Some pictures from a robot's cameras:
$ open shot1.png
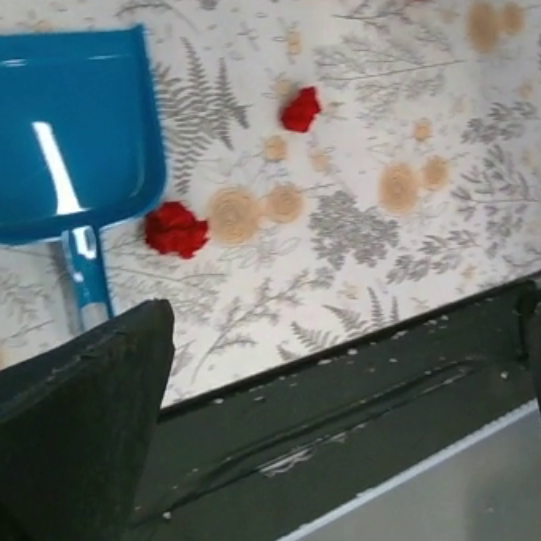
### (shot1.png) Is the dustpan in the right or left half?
left

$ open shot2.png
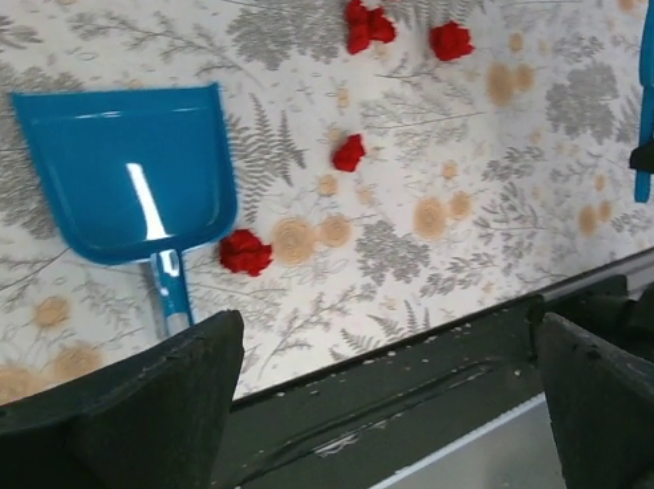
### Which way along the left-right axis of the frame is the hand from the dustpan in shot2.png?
right

